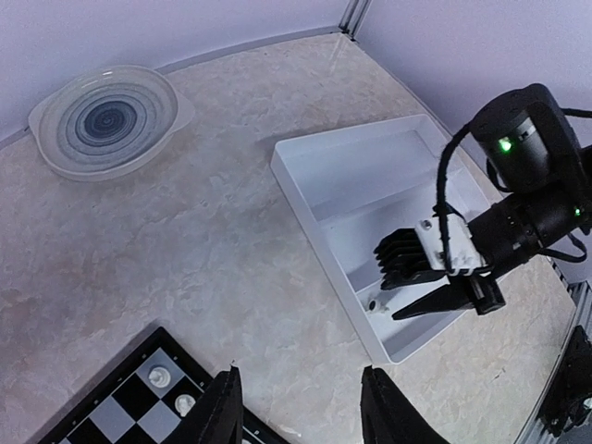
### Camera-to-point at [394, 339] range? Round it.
around 0.31 m

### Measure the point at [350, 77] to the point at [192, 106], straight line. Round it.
around 0.28 m

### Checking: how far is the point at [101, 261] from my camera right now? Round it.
around 0.28 m

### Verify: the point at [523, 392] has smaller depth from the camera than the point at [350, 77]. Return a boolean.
true

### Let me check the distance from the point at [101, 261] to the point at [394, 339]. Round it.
around 0.31 m

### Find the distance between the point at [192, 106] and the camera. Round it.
around 0.36 m

